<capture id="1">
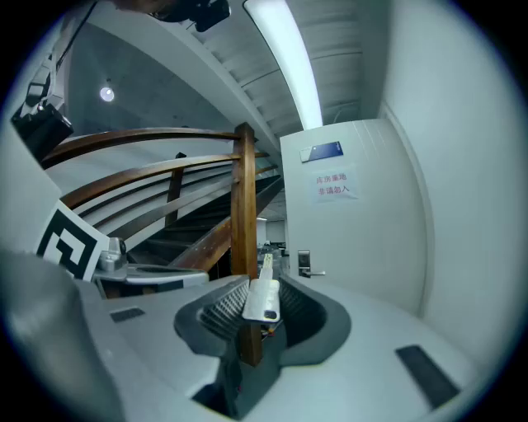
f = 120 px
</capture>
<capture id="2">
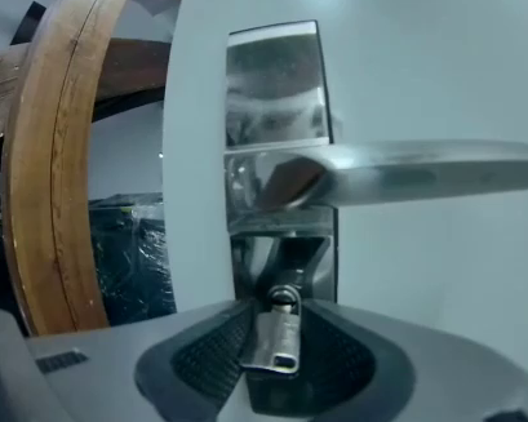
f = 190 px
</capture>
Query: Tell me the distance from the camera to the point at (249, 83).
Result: 0.11 metres
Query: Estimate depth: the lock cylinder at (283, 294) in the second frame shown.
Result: 0.11 metres
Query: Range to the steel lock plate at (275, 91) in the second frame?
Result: 0.10 metres
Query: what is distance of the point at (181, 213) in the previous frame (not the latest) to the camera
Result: 1.73 metres
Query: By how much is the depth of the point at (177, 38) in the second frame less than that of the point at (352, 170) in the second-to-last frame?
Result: 0.52 metres
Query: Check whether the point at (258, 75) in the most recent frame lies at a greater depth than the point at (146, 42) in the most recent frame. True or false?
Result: false
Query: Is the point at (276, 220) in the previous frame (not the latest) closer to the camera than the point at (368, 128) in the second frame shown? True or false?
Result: false
